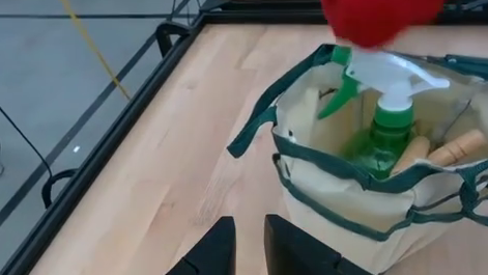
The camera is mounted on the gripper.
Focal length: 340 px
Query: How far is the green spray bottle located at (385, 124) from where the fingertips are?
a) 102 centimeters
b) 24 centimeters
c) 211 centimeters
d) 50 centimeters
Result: b) 24 centimeters
